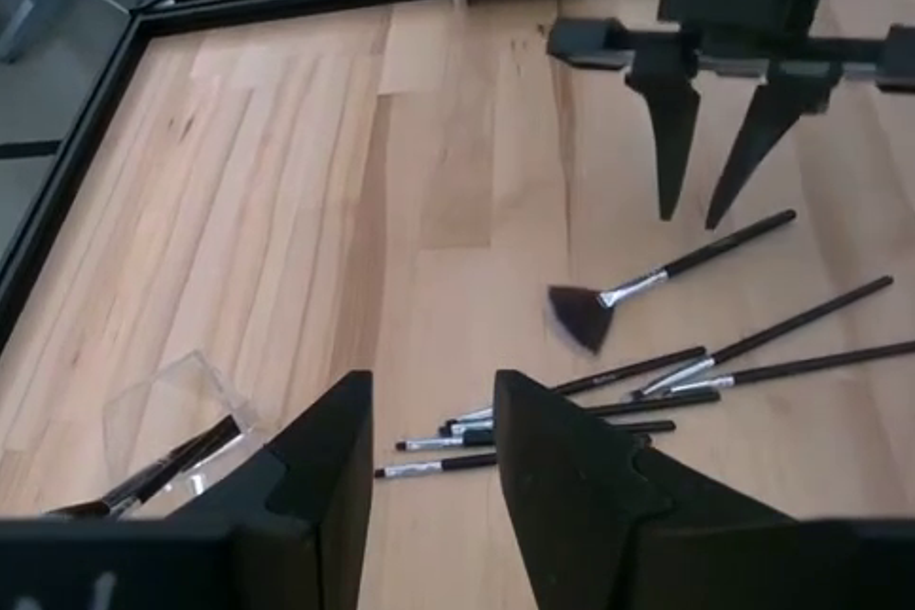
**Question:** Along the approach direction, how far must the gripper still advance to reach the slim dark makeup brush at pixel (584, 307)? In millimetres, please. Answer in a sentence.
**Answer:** In the pointing direction, the distance still to close between the jaws and the slim dark makeup brush at pixel (584, 307) is 231 millimetres.

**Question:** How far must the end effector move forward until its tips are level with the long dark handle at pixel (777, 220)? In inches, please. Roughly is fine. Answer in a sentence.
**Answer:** The remaining forward travel before the fingers are even with the long dark handle at pixel (777, 220) is 10 inches.

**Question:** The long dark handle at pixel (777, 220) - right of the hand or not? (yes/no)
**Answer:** Yes.

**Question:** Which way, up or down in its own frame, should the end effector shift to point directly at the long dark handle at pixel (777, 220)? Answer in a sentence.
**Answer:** For pointing at the long dark handle at pixel (777, 220), the required vertical shift in the end effector's frame is down.

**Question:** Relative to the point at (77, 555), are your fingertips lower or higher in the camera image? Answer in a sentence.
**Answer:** The fingertips are higher in the camera image.

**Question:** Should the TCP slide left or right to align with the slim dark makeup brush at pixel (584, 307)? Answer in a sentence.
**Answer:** To bring the tool in line with the slim dark makeup brush at pixel (584, 307), nudge it right.

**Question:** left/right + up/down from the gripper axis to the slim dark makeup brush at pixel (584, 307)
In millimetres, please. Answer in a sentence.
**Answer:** To line the gripper up with the slim dark makeup brush at pixel (584, 307) in its own frame, it should move 106 millimetres right and 71 millimetres down.

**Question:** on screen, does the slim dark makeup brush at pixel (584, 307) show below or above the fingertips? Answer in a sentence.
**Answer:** In the photo, the slim dark makeup brush at pixel (584, 307) is above the fingertips.

